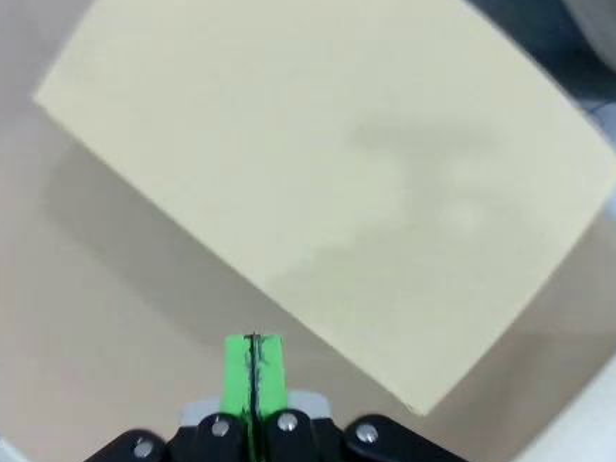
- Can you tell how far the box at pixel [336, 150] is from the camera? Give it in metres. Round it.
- Approximately 0.30 metres.
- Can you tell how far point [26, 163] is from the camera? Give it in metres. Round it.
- Approximately 0.43 metres.
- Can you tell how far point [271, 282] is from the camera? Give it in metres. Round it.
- Approximately 0.31 metres.
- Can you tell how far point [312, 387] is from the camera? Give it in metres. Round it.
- Approximately 0.44 metres.
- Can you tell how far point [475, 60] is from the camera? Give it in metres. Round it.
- Approximately 0.28 metres.
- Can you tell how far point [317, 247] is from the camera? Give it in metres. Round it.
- Approximately 0.31 metres.
